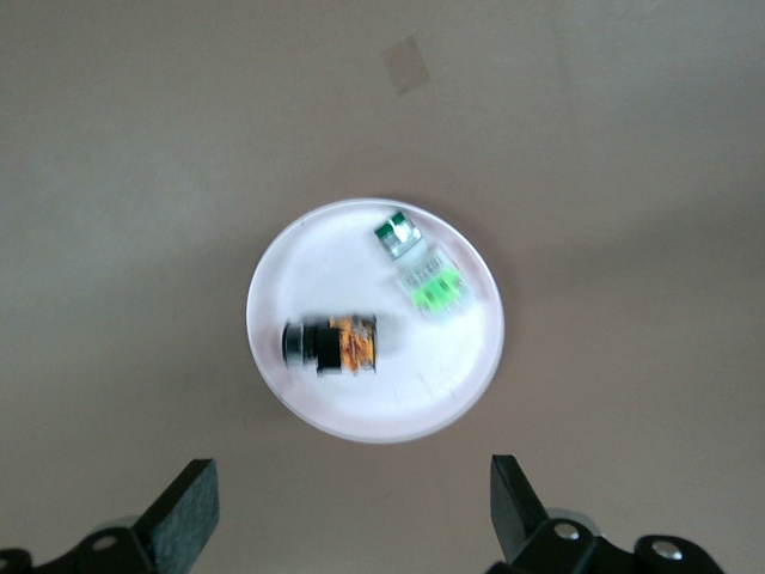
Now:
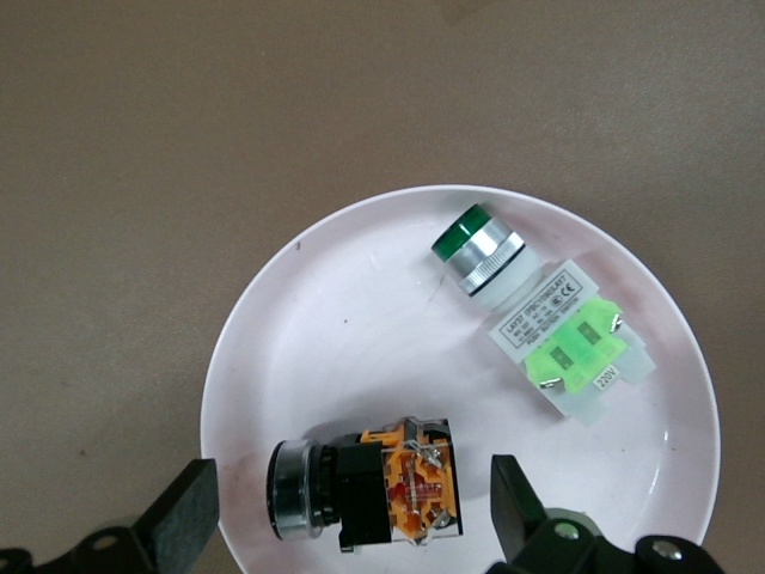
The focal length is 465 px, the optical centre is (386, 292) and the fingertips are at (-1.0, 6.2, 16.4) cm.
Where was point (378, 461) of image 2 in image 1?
[337, 337]
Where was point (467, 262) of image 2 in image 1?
[392, 243]
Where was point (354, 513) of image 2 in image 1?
[324, 359]
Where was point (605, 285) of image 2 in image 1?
[461, 258]
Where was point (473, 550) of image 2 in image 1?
[382, 382]
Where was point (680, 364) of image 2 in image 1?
[491, 302]
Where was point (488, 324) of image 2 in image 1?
[399, 275]
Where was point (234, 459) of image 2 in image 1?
[263, 328]
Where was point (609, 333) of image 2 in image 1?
[454, 287]
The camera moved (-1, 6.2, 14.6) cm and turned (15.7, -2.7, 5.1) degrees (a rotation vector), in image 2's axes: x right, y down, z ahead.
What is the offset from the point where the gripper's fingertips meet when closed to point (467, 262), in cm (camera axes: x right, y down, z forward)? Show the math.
Match in image 1: (392, 243)
Lens distortion: small
With the camera's turn undone = (392, 243) rotated by (-15.7, 2.7, -5.1) degrees = (416, 370)
Shift in y = 370 - 262 = 108 px
Pixels from centre = 370 - 292 = 78 px
Depth = (focal length * move down - pixels from centre * move ahead) / shift = (465 * 6.2 - 78 * 14.6) / 108 = (2883 - 1138.8) / 108 = 1744.2 / 108 = 16.2 cm
Right of the camera = (x - centre x) * depth / focal length = (467 - 386) * 16.2 / 465 = 2.8 cm
Down from the camera = (y - centre y) * depth / focal length = (262 - 292) * 16.2 / 465 = -1.0 cm
From the fingertips = (right, down, depth) - fingertips = (2.8, -1.0, 16.2) - (-1.0, 6.2, 16.4) = (3.8, -7.2, -0.2) cm
Would closing now pinch that exact spot? no
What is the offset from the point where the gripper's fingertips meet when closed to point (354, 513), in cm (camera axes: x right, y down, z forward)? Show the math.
Match in image 1: (324, 359)
Lens distortion: small, but the parallax is too slight for a reliable depth
Depth ~ 15.9 cm
Right of the camera = (x - centre x) * depth / focal length = (354 - 386) * 15.9 / 465 = -1.1 cm
Down from the camera = (y - centre y) * depth / focal length = (513 - 292) * 15.9 / 465 = 7.6 cm
From the fingertips = (right, down, depth) - fingertips = (-1.1, 7.6, 15.9) - (-1.0, 6.2, 16.4) = (-0.1, 1.4, -0.5) cm
Would closing now pinch that exact spot? maybe
